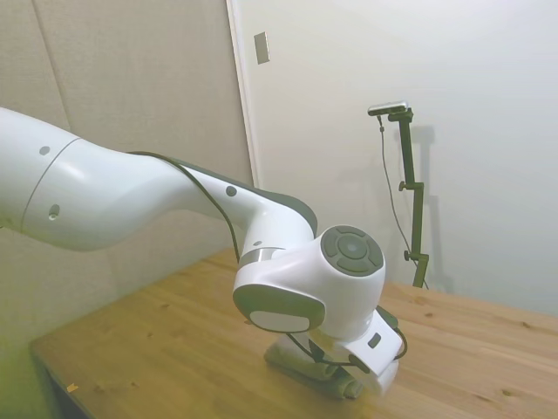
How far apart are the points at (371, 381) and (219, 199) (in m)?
0.33
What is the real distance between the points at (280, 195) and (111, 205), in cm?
21.7
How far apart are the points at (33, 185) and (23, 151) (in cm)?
3.1
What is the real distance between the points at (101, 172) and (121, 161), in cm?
2.9
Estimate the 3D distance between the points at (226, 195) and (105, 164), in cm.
14.9
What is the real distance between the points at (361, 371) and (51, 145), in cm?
46.6
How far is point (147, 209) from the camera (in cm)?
36.1
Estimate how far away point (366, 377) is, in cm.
48.3
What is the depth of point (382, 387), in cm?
45.3
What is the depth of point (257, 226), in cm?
44.3
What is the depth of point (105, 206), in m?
0.32
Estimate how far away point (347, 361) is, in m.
0.50
